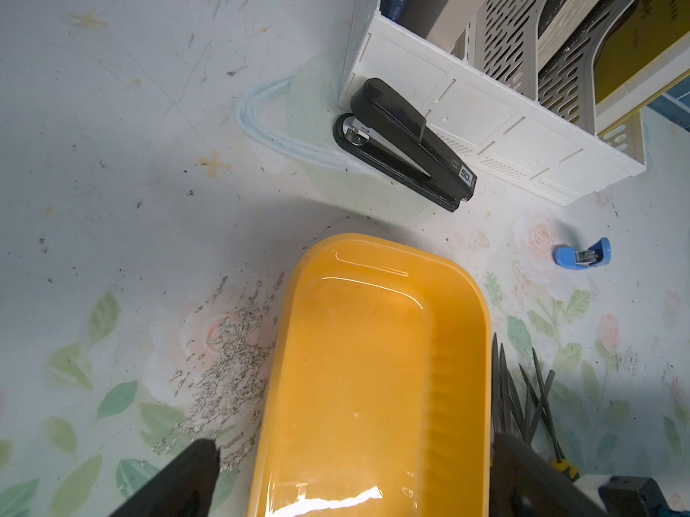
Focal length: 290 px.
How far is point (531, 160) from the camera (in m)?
0.325
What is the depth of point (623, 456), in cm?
35.8
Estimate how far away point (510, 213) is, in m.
0.357
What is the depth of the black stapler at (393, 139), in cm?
28.2
